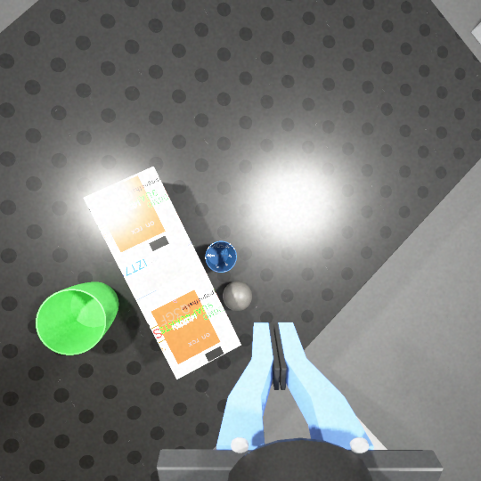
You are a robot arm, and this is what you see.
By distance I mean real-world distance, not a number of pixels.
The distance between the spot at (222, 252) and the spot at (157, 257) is 15.0 centimeters.
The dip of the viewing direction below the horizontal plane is 80 deg.
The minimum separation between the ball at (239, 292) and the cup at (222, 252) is 2.7 centimeters.
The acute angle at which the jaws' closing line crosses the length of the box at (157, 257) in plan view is 66 deg.
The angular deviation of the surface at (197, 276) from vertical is 90 deg.
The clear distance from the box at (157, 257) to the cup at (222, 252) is 0.7 centimeters.
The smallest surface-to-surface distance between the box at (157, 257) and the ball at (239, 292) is 0.5 centimeters.
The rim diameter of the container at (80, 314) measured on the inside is 8.2 centimeters.
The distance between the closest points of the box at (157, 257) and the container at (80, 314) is 4.6 centimeters.
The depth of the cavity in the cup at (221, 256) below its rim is 5.4 centimeters.
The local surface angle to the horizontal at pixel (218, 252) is 0 deg.
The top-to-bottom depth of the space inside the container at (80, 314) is 9.6 centimeters.
